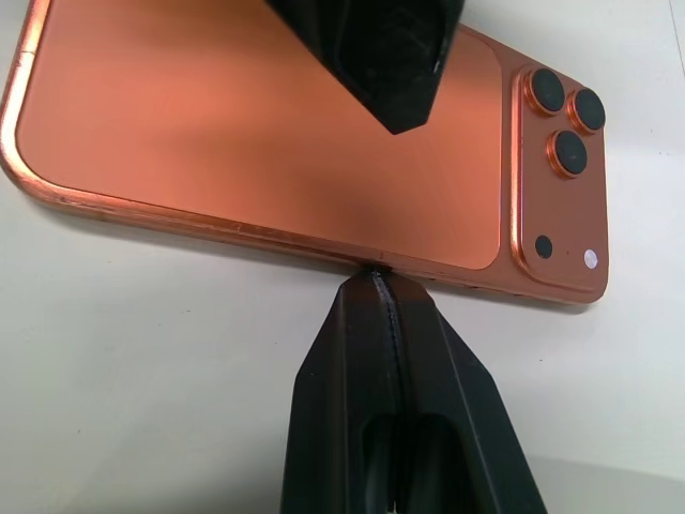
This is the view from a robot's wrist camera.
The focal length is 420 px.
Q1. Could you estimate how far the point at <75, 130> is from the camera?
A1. 7.5 centimetres or so.

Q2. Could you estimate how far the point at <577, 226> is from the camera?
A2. 12.0 centimetres or so.

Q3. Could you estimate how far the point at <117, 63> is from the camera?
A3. 8.0 centimetres or so.

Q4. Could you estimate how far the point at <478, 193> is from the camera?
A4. 10.8 centimetres or so.

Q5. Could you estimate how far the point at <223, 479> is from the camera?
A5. 8.7 centimetres or so.

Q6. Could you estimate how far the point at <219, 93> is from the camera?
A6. 8.4 centimetres or so.

